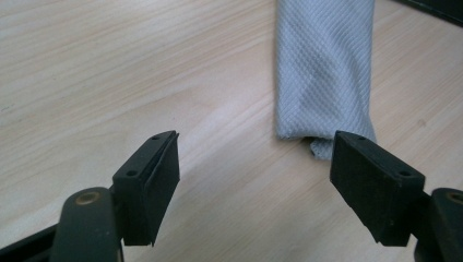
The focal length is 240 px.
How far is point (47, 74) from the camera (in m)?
0.144
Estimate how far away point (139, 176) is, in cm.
6.6
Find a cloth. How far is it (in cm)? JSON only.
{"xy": [323, 40], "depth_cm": 15.4}
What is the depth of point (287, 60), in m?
0.161
